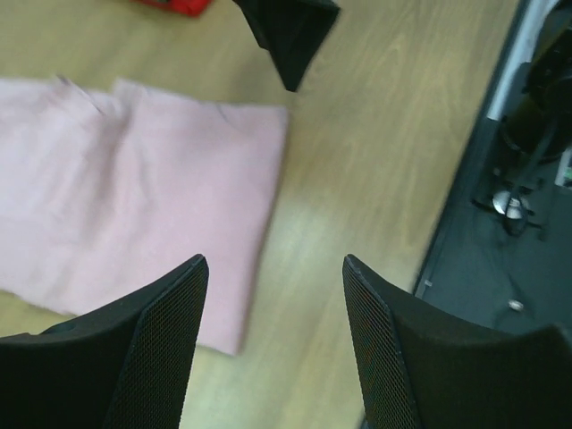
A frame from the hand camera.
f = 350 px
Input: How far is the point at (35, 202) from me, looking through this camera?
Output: 15.4in
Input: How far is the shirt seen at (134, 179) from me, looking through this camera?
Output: 15.5in
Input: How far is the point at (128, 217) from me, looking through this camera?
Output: 14.8in
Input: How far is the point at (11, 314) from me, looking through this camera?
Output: 13.6in
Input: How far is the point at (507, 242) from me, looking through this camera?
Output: 13.0in
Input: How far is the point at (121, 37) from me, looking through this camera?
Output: 19.0in
